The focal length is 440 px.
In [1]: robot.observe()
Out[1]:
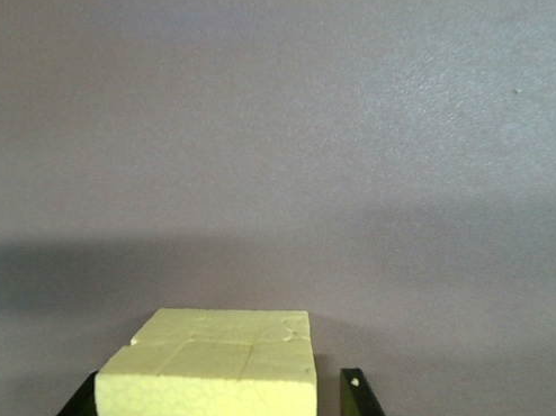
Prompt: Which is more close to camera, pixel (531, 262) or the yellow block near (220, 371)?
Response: the yellow block near (220, 371)

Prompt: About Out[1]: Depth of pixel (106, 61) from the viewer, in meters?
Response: 0.167 metres

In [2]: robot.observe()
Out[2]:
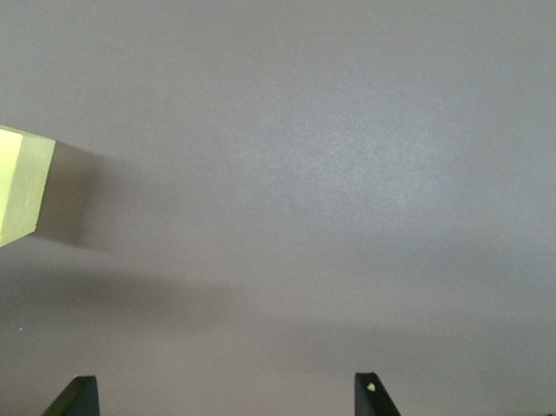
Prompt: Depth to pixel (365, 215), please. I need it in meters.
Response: 0.328 metres

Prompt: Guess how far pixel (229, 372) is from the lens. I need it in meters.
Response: 0.318 metres

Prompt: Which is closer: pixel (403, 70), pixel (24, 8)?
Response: pixel (24, 8)

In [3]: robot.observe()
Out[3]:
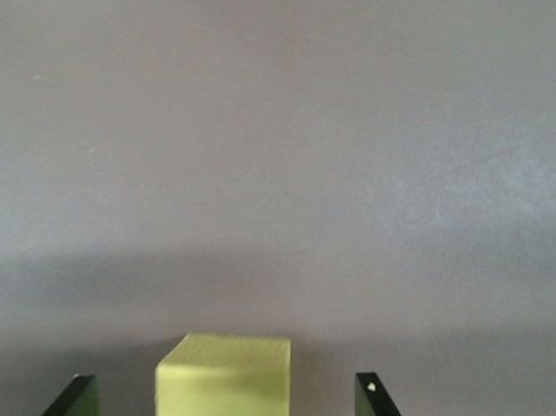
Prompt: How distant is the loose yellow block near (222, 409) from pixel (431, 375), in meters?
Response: 0.121 metres

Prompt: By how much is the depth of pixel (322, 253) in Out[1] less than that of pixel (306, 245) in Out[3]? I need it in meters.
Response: 0.080 metres

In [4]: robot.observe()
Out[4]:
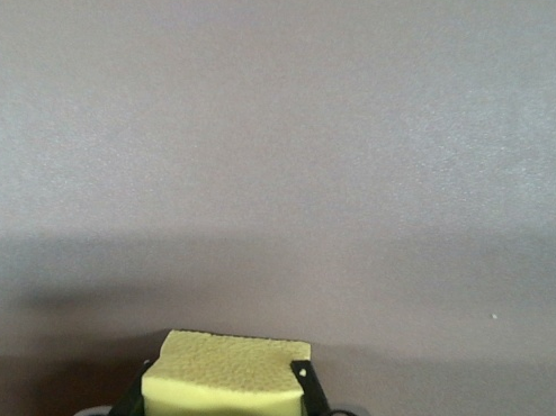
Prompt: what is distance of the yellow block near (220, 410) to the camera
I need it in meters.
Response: 0.125 metres

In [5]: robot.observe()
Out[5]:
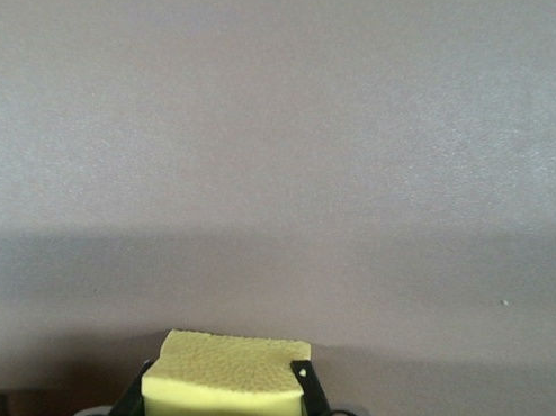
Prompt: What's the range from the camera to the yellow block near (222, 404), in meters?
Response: 0.125 metres

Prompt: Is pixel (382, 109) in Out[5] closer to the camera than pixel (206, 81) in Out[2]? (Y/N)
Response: Y

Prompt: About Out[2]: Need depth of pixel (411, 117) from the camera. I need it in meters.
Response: 0.328 metres

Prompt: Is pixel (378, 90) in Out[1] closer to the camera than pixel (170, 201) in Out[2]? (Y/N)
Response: Y

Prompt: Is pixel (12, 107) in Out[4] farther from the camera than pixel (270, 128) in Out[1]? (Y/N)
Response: Y

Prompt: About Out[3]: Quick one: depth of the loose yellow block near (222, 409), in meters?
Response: 0.189 metres

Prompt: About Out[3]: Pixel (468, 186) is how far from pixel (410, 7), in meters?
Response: 0.108 metres

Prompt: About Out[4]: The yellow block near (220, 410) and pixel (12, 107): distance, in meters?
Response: 0.164 metres

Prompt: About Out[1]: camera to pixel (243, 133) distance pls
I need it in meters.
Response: 0.167 metres

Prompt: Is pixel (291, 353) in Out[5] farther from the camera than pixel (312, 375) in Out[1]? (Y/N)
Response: Y

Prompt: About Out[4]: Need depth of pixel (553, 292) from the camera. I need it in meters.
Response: 0.182 metres

